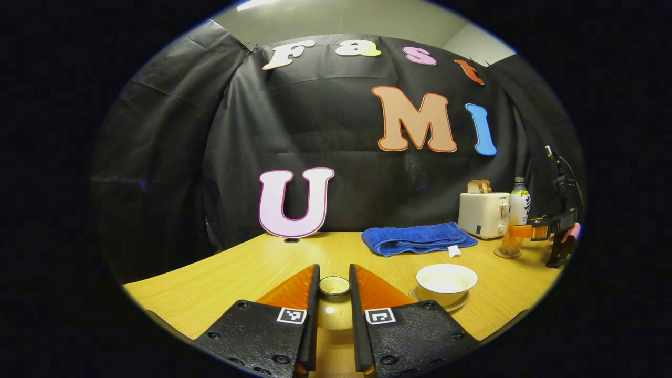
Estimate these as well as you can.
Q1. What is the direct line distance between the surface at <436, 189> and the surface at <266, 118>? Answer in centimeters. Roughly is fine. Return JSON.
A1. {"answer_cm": 80}

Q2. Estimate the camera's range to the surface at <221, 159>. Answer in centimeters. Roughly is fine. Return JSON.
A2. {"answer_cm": 57}

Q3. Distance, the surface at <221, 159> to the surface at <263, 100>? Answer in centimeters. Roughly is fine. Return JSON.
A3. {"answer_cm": 36}

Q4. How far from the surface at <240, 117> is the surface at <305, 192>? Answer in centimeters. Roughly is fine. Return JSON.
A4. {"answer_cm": 50}

